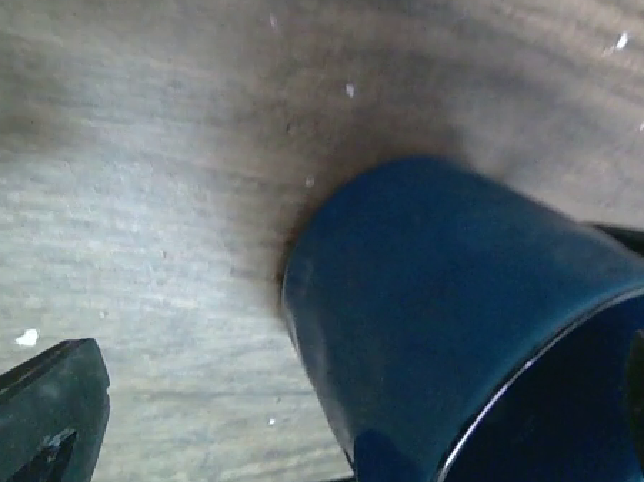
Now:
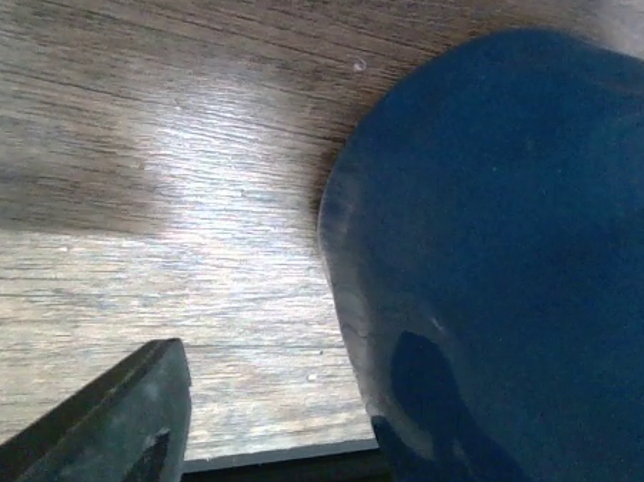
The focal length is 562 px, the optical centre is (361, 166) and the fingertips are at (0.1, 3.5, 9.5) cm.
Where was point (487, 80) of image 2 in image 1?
[389, 188]
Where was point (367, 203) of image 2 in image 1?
[319, 272]
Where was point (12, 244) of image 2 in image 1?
[67, 311]
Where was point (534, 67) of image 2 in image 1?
[417, 179]
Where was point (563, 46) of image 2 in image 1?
[436, 165]
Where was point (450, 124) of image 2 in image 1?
[370, 216]
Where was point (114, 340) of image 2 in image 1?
[126, 389]
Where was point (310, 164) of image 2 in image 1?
[277, 249]
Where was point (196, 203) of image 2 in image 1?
[197, 278]
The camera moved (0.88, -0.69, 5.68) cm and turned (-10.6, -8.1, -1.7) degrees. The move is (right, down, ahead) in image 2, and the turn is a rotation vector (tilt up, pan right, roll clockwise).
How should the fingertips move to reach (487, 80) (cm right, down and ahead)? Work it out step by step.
Same point in image 1: (389, 188)
Lens distortion: small, but the parallax is too slight for a reliable depth
Depth ≈ 9.5 cm
Right of the camera = (x − centre x) × depth / focal length = (487 − 361) × 9.5 / 562 = 2.1 cm
Down from the camera = (y − centre y) × depth / focal length = (80 − 166) × 9.5 / 562 = -1.5 cm
From the fingertips = (right, down, depth) − fingertips = (2.1, -1.5, 9.5) − (0.1, 3.5, 9.5) = (2.0, -5.0, 0.0) cm
Between the fingers? no
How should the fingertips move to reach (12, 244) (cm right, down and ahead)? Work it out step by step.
Same point in image 1: (67, 311)
Lens distortion: small
Without the rotation = (67, 311) rotated by (10.6, 8.1, 1.7) degrees = (166, 192)
Disparity in x = 166 − 12 = 154 px
Pixels from centre = 166 − 361 = -195 px
Depth = (focal length × move right − pixels from centre × move ahead) / disparity = (562 × 0.88 − (-195) × 5.68) / 154 = (494.56 − (-1107.6)) / 154 = 1602.16 / 154 = 10.4 cm
Right of the camera ≈ -6.6 cm
Down from the camera ≈ 1.5 cm
From the fingertips = (right, down, depth) − fingertips = (-6.6, 1.5, 10.4) − (0.1, 3.5, 9.5) = (-6.7, -2.0, 0.9) cm
Between the fingers? no
